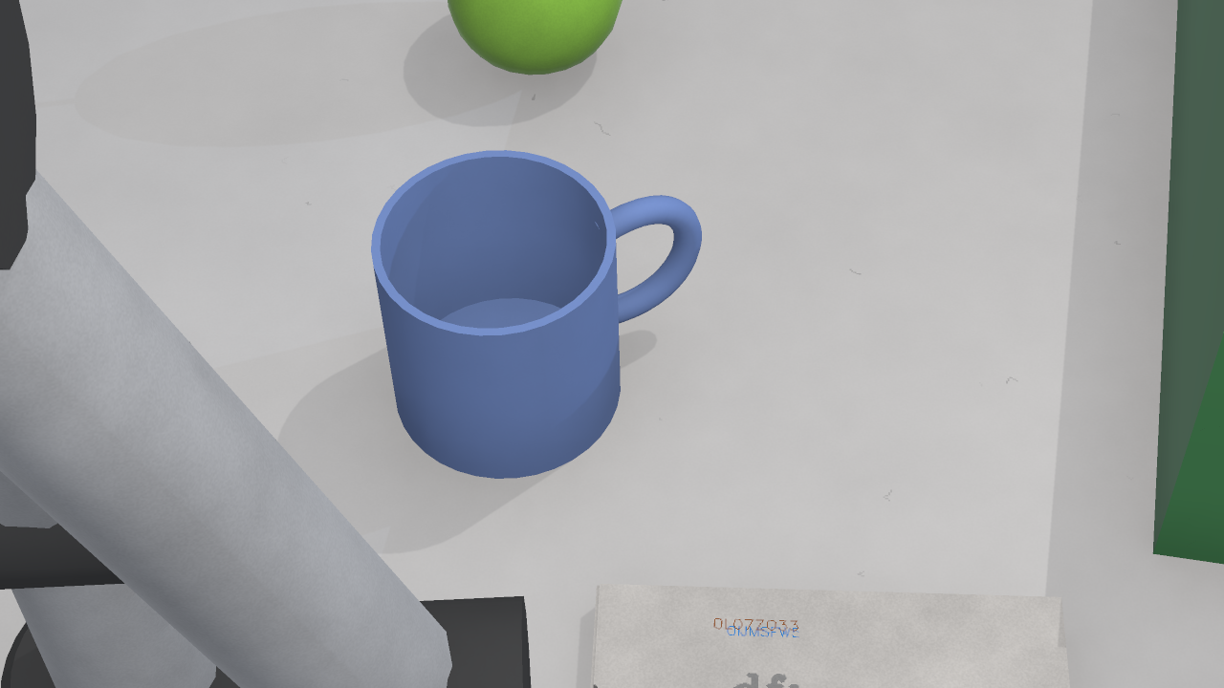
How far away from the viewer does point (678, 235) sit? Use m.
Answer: I'd say 0.761 m.
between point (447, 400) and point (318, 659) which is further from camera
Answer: Point (447, 400), I'd say.
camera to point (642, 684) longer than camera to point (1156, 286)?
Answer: no
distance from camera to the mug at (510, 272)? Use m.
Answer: That's 0.793 m.
